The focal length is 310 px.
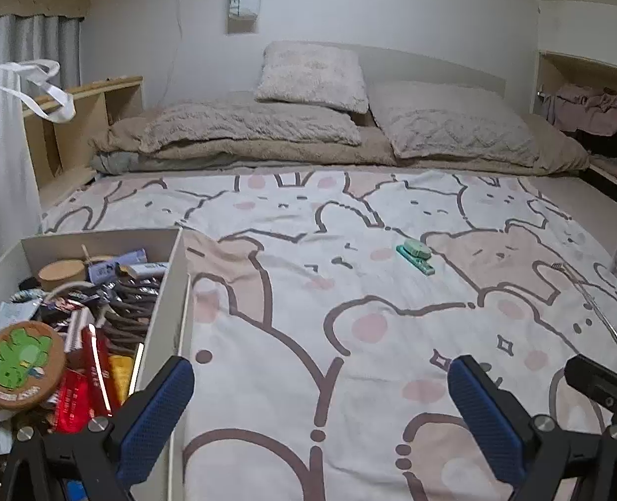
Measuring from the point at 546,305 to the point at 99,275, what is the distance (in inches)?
24.66

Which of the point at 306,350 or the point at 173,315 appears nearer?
the point at 173,315

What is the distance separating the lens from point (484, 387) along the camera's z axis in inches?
3.12

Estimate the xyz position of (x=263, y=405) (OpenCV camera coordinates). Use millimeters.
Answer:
(-44, 147, 262)

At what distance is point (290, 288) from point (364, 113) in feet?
2.651

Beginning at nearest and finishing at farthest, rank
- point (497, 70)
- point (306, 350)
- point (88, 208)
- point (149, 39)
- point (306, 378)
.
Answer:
point (306, 378), point (306, 350), point (88, 208), point (149, 39), point (497, 70)

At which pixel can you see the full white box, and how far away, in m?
(172, 289), 0.265 m

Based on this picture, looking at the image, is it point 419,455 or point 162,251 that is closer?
point 419,455

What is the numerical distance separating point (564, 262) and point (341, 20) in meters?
1.177

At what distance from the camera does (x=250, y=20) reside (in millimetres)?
962

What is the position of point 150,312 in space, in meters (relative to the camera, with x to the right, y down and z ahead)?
(-0.142, 0.054, 0.243)

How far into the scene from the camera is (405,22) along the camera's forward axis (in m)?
1.000

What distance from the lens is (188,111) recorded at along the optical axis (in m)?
0.800

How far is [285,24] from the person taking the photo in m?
0.987

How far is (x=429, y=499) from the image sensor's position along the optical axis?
0.169m

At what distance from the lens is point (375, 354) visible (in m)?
0.314

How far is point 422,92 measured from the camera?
991 millimetres

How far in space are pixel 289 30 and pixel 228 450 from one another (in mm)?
1332
